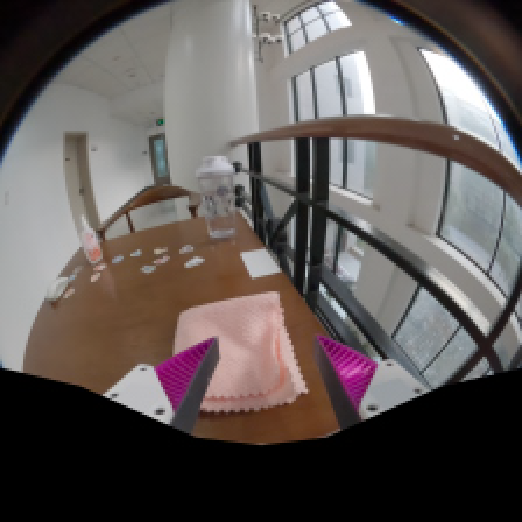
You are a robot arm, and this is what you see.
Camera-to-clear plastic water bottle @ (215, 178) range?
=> Around 42 cm
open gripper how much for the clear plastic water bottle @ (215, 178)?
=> Around 7 cm
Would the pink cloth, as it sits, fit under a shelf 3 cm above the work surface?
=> No
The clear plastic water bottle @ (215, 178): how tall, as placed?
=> Around 20 cm
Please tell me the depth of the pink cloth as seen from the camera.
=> Around 20 cm
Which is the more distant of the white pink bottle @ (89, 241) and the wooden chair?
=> The wooden chair
